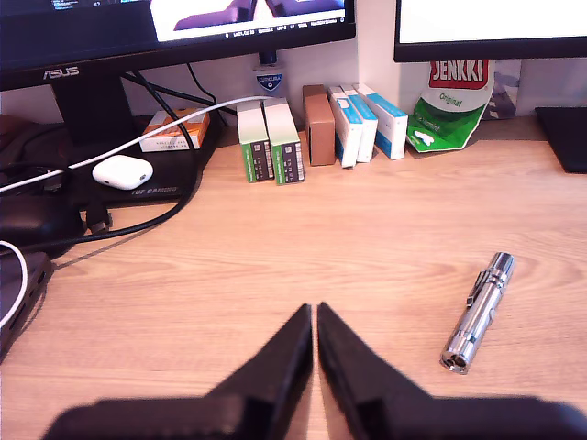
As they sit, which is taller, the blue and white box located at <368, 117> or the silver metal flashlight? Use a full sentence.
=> The one that's taller is the blue and white box.
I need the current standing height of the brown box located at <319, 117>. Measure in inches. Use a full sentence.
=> In this pose, the height of the brown box located at <319, 117> is 2.1 inches.
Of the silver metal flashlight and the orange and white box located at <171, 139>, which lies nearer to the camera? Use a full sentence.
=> Out of the silver metal flashlight and the orange and white box located at <171, 139>, closest to the camera is the silver metal flashlight.
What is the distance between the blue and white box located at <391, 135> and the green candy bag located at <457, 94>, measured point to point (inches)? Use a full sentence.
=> Taking depth into account, the blue and white box located at <391, 135> and the green candy bag located at <457, 94> are 4.5 inches apart.
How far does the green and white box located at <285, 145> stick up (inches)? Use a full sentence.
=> The green and white box located at <285, 145> rises 2.0 inches from the work surface.
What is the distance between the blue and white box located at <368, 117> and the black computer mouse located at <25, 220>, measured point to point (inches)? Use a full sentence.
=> In the real scene, the blue and white box located at <368, 117> and the black computer mouse located at <25, 220> are separated by 14.2 inches, point to point.
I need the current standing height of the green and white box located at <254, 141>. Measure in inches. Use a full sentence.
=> The green and white box located at <254, 141> stands 2.0 inches high.
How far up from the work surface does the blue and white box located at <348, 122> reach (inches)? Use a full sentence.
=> The blue and white box located at <348, 122> rises 2.0 inches from the work surface.
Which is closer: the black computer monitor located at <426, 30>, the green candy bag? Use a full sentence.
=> Of the black computer monitor located at <426, 30> and the green candy bag, the lower depth value goes to the black computer monitor.
